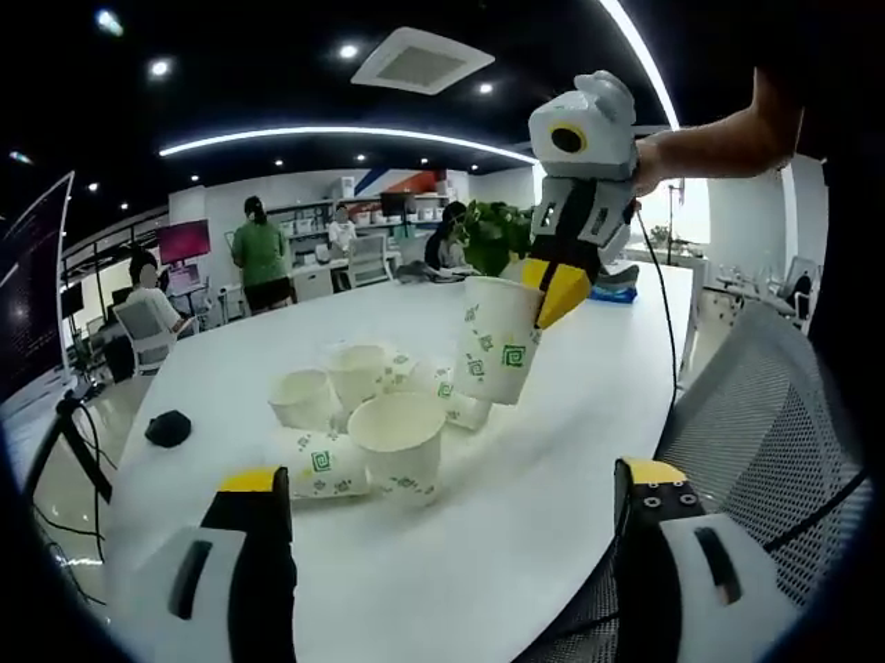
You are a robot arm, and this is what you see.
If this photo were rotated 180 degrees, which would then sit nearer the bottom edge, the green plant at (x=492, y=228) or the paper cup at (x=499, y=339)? The green plant.
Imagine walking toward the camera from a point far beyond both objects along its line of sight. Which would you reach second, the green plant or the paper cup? The paper cup.
